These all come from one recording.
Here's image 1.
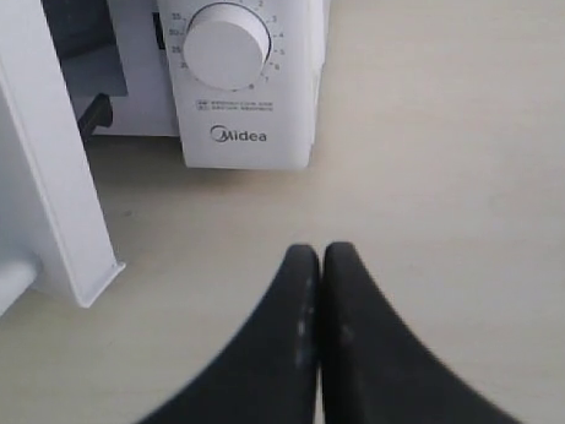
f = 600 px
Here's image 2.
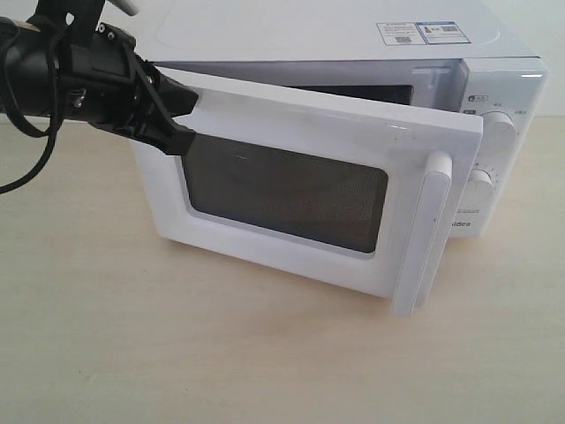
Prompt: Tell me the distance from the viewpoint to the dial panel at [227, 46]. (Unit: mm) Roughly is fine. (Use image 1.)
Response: 323 mm.

